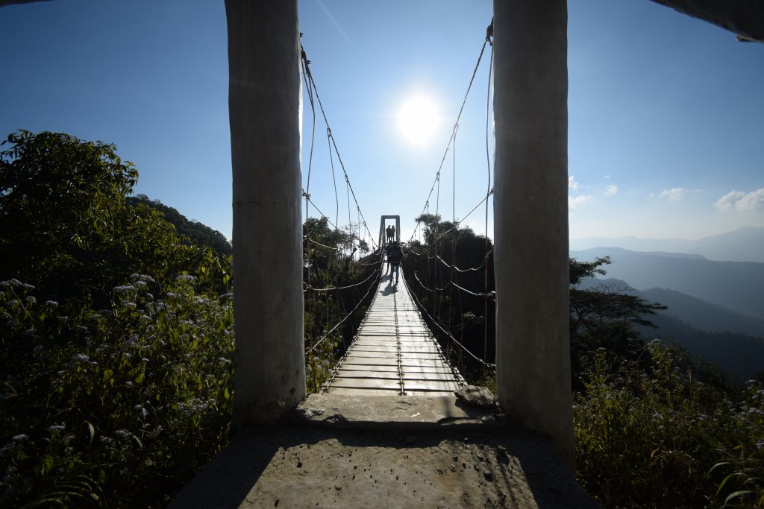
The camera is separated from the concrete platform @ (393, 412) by 2.96m.
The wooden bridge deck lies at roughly 5.15m from the camera.
